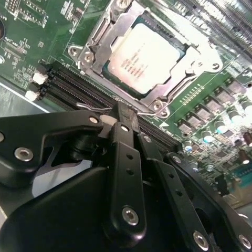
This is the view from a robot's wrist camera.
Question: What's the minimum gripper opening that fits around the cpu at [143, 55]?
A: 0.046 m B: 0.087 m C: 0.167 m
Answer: A: 0.046 m

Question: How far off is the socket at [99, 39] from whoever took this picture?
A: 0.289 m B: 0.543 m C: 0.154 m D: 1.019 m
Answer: C: 0.154 m

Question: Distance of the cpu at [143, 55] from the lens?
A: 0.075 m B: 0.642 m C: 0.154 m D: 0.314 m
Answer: C: 0.154 m

